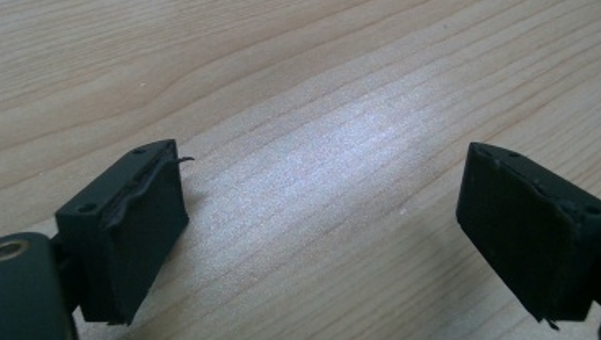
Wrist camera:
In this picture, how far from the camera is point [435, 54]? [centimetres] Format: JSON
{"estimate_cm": 14.2}
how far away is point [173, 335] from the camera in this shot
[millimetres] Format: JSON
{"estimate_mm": 91}
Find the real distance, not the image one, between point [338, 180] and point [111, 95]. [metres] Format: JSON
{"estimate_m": 0.080}
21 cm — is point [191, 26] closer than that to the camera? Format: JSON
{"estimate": true}
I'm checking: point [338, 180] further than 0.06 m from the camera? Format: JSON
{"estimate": true}
